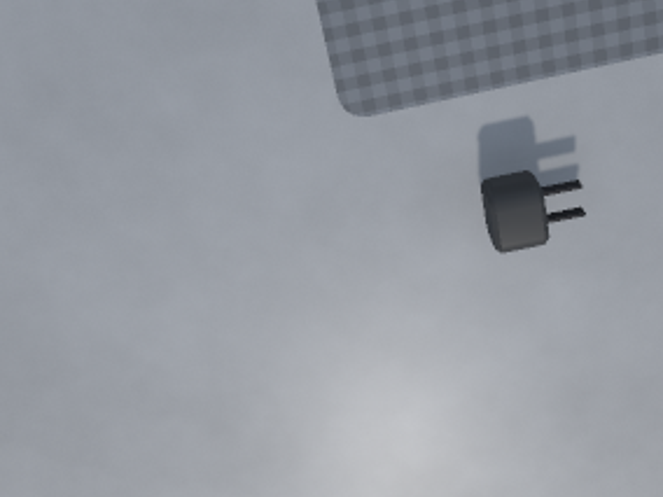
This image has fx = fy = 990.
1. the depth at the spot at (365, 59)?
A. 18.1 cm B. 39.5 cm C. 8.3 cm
B.
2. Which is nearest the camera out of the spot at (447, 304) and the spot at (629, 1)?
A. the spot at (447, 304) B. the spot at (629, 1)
B.
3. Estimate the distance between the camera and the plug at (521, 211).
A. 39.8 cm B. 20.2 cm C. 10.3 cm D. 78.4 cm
A.
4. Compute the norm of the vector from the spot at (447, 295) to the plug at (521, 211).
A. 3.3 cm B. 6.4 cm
B.
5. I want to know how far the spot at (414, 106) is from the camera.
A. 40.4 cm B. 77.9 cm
A.
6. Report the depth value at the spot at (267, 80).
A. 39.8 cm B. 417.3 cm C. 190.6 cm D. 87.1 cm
A.
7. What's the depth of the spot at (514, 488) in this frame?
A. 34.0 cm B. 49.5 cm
B.
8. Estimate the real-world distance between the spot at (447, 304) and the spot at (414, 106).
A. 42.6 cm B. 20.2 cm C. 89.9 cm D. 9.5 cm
D.
